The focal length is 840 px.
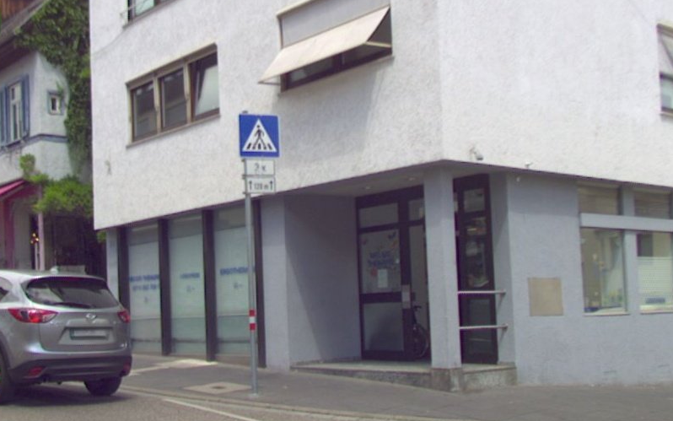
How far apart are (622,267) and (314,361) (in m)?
5.30

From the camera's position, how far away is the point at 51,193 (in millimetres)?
18861

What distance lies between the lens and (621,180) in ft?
47.8

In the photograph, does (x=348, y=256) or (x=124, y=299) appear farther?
(x=348, y=256)

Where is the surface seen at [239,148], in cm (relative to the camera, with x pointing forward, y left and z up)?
(1128, 131, 82)

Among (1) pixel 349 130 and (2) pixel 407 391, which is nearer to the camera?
(2) pixel 407 391

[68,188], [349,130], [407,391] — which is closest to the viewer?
[407,391]

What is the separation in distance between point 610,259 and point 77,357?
358 inches

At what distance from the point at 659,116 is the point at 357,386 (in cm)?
737

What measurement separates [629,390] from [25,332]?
7833 mm

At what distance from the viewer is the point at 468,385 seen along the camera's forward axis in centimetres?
1121

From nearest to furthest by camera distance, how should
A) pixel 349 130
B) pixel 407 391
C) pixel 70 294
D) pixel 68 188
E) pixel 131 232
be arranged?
1. pixel 70 294
2. pixel 407 391
3. pixel 349 130
4. pixel 131 232
5. pixel 68 188

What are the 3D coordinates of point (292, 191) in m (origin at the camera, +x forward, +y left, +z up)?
(13.79, 0.74, 0.30)

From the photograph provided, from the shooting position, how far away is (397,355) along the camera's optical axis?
536 inches

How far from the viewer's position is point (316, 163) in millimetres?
12624

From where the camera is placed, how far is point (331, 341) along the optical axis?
552 inches

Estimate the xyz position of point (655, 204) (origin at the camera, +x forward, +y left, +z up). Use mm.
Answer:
(15758, -5468, 65)

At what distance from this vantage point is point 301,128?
13.0 meters

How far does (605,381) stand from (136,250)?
8959 millimetres

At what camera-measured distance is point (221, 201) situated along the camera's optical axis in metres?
14.7

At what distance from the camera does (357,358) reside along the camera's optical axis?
13.1 meters

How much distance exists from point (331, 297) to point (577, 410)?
512 centimetres

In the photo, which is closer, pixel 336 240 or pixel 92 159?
pixel 336 240
